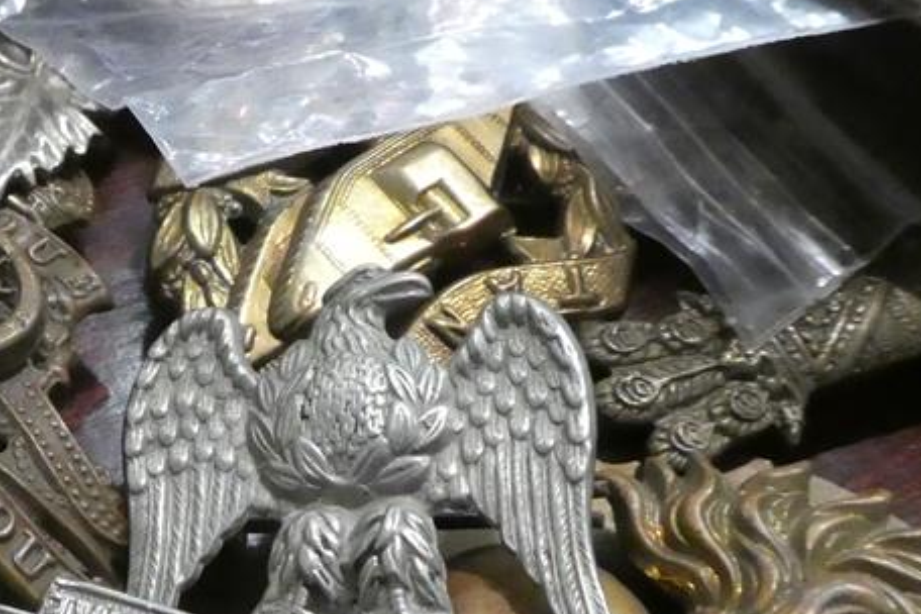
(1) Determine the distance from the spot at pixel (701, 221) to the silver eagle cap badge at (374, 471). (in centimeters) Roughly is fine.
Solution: 5 cm.
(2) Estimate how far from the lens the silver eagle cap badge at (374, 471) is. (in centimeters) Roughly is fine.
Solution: 21 cm.
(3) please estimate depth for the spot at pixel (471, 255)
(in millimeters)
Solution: 243 mm.
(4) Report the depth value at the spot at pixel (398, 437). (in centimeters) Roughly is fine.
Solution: 21 cm.
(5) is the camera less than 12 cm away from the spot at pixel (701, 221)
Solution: No.
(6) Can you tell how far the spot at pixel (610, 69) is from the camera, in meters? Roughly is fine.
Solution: 0.24 m.
